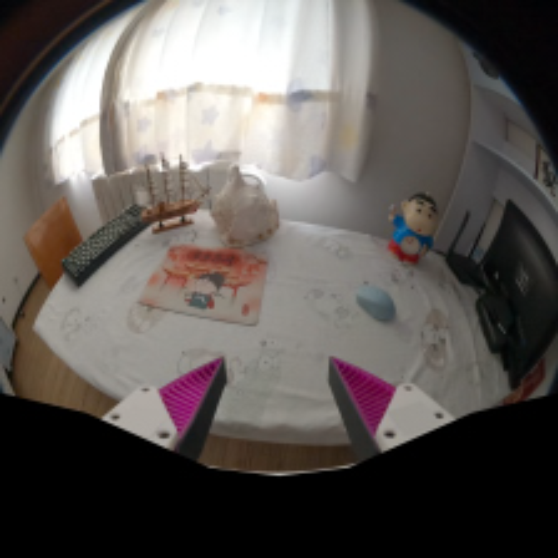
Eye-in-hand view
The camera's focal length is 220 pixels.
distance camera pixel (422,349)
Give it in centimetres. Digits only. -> 38
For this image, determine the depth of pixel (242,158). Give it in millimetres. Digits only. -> 710
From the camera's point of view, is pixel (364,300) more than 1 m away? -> no
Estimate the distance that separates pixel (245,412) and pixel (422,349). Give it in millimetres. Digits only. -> 380
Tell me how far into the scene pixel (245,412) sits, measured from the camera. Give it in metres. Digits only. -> 0.28
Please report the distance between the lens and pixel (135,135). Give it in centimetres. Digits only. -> 63
